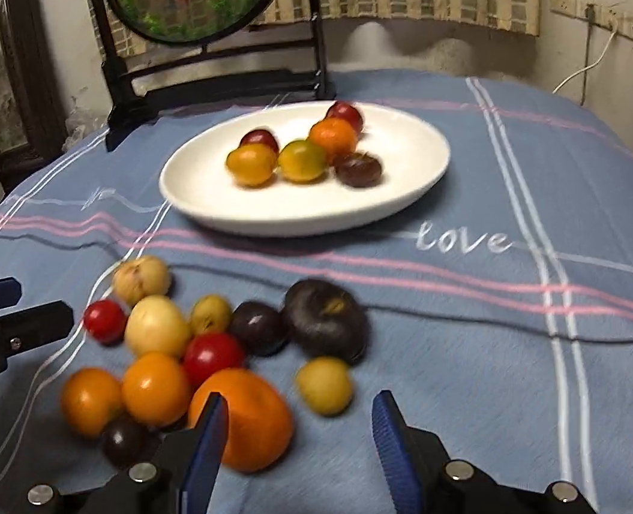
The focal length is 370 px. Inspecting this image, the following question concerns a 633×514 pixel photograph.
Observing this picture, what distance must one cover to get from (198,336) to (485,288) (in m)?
0.164

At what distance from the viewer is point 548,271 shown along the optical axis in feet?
0.658

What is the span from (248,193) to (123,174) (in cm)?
20.1

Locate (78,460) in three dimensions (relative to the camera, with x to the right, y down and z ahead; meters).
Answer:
(-0.125, 0.102, 0.141)

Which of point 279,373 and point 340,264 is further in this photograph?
point 340,264

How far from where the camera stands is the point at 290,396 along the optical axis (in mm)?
170

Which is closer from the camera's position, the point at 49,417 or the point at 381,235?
the point at 49,417

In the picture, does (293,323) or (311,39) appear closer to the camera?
(293,323)

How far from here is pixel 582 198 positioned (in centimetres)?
26.4

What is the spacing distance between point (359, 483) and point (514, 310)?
0.421 feet

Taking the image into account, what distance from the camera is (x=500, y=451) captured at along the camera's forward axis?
133mm

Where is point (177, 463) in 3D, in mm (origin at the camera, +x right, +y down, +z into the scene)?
(-34, 49, 74)

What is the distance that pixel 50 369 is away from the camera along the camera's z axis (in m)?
0.190

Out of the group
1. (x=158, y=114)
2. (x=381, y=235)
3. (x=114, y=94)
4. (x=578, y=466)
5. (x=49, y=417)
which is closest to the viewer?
(x=578, y=466)

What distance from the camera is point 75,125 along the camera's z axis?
4.279ft

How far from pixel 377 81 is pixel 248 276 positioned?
1.502 ft

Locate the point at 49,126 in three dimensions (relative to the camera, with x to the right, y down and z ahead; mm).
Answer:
(-1129, -614, 1216)

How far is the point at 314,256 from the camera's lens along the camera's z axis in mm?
243

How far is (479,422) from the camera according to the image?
0.146 meters

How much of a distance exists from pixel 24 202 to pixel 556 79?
51.02 inches

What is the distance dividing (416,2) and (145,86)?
100.7 cm

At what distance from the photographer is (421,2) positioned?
79.2cm

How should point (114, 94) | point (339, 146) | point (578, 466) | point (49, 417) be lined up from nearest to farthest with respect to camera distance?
point (578, 466) < point (49, 417) < point (339, 146) < point (114, 94)
